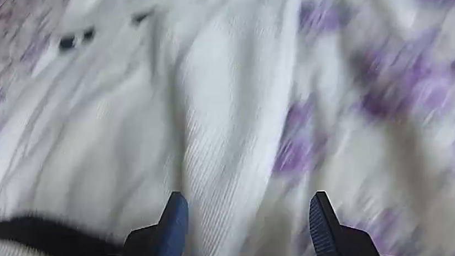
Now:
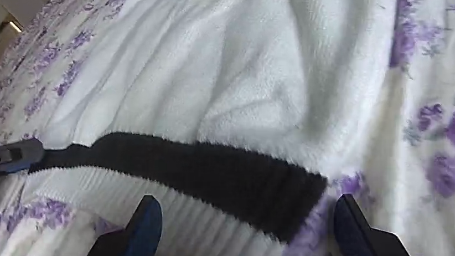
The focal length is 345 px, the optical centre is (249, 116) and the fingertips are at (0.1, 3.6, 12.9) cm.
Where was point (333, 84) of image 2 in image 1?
[221, 196]
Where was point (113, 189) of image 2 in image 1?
out of view
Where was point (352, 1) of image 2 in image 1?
[245, 99]
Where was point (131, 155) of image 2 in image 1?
[53, 238]
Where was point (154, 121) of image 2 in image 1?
[68, 208]
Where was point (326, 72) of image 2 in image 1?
[215, 179]
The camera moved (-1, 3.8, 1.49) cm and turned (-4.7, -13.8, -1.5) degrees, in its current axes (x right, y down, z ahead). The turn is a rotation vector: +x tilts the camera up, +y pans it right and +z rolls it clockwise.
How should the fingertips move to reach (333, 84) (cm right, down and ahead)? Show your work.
Match in image 1: (221, 196)
Lens distortion: small
Without the rotation = (221, 196) rotated by (4.7, 13.8, 1.5) degrees = (303, 167)
Shift in y = 167 - 84 = 83 px
Pixels from centre = 167 - 116 = 51 px
Depth = (focal length * move down - pixels from centre * move ahead) / shift = (345 * 3.8 - 51 * 1.49) / 83 = (1311 - 75.99) / 83 = 1235.01 / 83 = 14.9 cm
Right of the camera = (x - centre x) * depth / focal length = (333 - 249) * 14.9 / 345 = 3.6 cm
Down from the camera = (y - centre y) * depth / focal length = (84 - 116) * 14.9 / 345 = -1.4 cm
From the fingertips = (right, down, depth) - fingertips = (3.6, -1.4, 14.9) - (0.1, 3.6, 12.9) = (3.5, -5.0, 2.0) cm
Would closing now pinch that exact spot? no
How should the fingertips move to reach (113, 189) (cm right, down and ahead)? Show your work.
Match in image 1: out of view, so can't triangulate
Depth by eye ≈ 17.8 cm
Right of the camera ≈ -7.5 cm
Down from the camera ≈ 4.0 cm
From the fingertips = (right, down, depth) - fingertips = (-7.5, 4.0, 17.8) - (0.1, 3.6, 12.9) = (-7.6, 0.4, 4.9) cm
Would closing now pinch that exact spot? no
